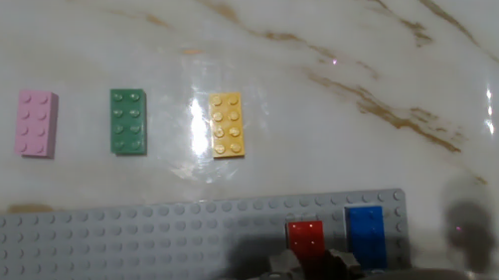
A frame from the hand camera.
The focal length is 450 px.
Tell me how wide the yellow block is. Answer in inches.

0.6 in

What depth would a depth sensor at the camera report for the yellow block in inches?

8.9 in

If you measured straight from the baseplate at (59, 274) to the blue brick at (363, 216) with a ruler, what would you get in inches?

6.0 in

